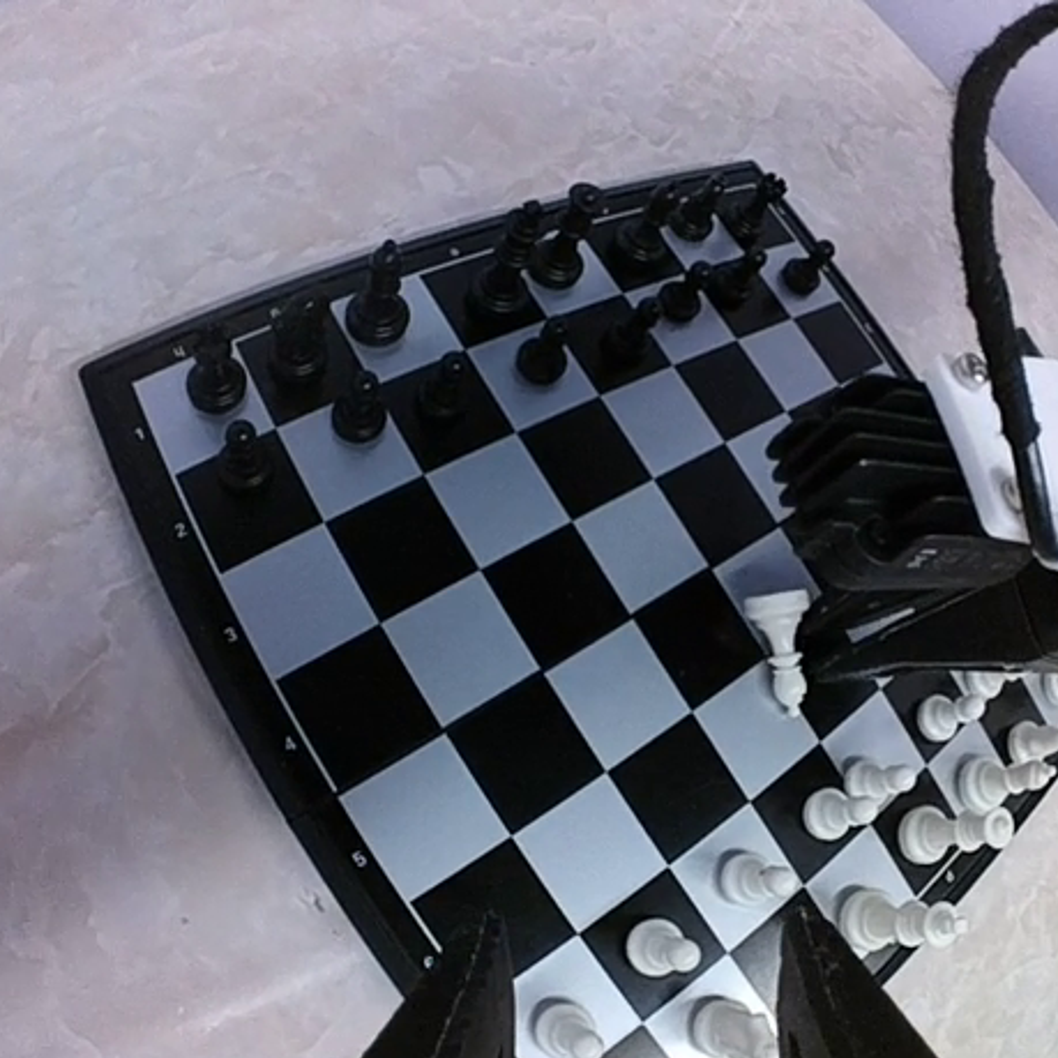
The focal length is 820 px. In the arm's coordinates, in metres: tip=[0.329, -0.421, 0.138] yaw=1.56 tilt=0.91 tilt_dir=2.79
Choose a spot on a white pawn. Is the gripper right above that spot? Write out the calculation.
White pawn: pixel (660, 950)
Going straight down, the gripper lands at: (459, 910)
Gap right in the picture ~ 0.045 m
Gap up in the picture ~ -0.011 m
Picture right, in the arm's axes = (cos(yaw), sin(yaw)) = (cos(1.56), sin(1.56)) = (0.011, 1.000)
Picture up, in the arm's axes = (-sin(yaw), cos(yaw)) = (-1.000, 0.011)
Move = gap right * picture right + gap up * picture up = 0.045 * (0.011, 1.000) + (-0.011) * (-1.000, 0.011) = (0.011, 0.045) m
Target = tip + move = (0.329, -0.421) + (0.011, 0.045) = (0.340, -0.376) m
Length of the move = sqrt(0.011**2 + 0.045**2) = 0.046 m
Lined up (within 0.02 m)? 0.046 >= 0.02, so no
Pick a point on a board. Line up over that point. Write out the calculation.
Board: pixel (475, 644)
Going straight down, the gripper lands at: (459, 910)
Gap right in the picture ~ -0.001 m
Gap up in the picture ~ 0.070 m
Picture right, in the arm's axes = (cos(yaw), sin(yaw)) = (cos(1.56), sin(1.56)) = (0.011, 1.000)
Picture up, in the arm's axes = (-sin(yaw), cos(yaw)) = (-1.000, 0.011)
Move = gap right * picture right + gap up * picture up = -0.001 * (0.011, 1.000) + 0.070 * (-1.000, 0.011) = (-0.070, 0.000) m
Target = tip + move = (0.329, -0.421) + (-0.070, 0.000) = (0.259, -0.421) m
Length of the move = sqrt((-0.070)**2 + 0.000**2) = 0.070 m
Already lined up (within 0.02 m)? 0.070 >= 0.02, so no
